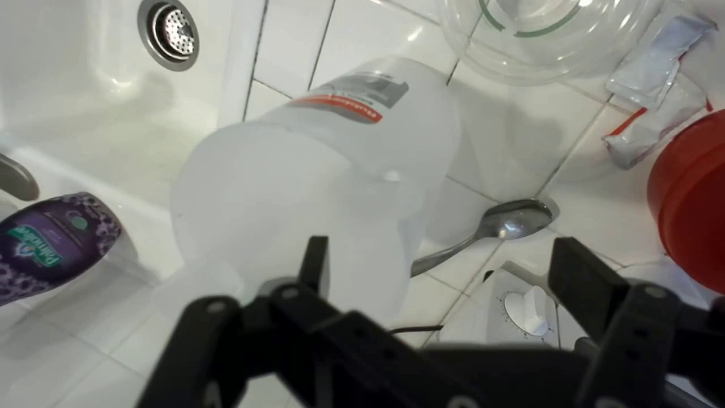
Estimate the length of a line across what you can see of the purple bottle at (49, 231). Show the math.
True span ≈ 10.8 cm
Edges: (40, 201), (66, 282)
Span in pixels = √((66 − 40)² + (282 − 201)²) = 85 px
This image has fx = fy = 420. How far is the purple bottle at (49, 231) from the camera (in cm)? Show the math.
Depth = focal length × true span / span in pixels = 420 × 10.8 / 85 = 53.4 cm
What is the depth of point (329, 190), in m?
0.173
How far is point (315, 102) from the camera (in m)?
0.206
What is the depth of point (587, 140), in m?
0.323
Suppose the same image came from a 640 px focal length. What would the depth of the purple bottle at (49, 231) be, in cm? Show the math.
Depth = focal length × true span / span in pixels = 640 × 10.8 / 85 = 81.3 cm
